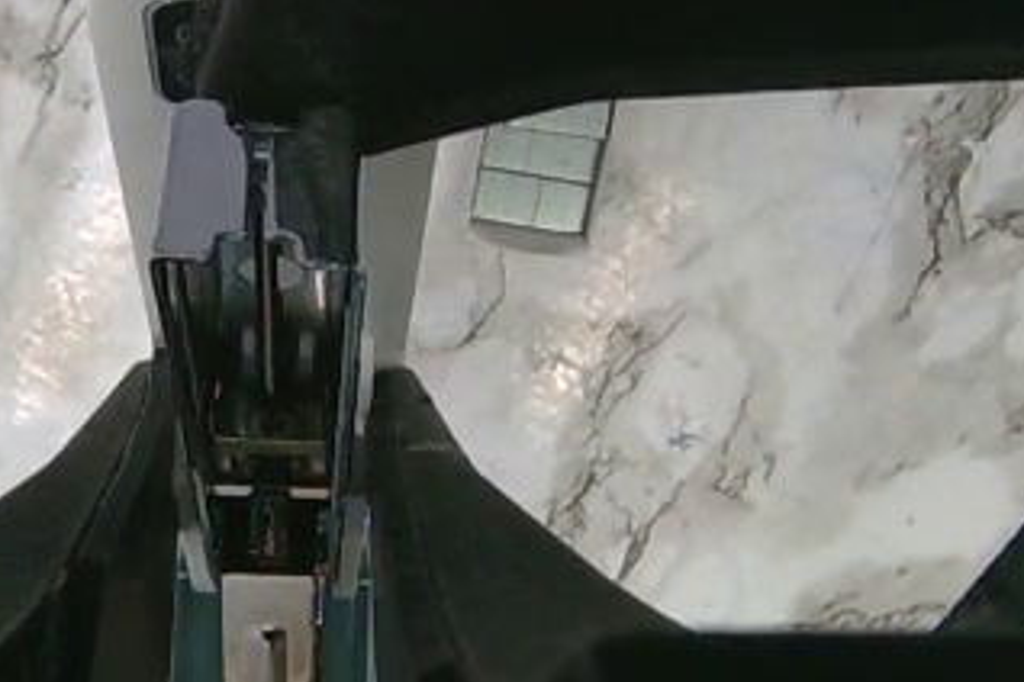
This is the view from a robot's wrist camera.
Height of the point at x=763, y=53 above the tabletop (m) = 0.216
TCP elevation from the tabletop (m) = 0.163
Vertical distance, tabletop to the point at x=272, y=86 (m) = 0.205
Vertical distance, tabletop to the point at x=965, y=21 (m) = 0.223
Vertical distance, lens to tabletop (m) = 0.301
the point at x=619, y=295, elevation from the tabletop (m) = 0.000
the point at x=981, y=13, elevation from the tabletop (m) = 0.224
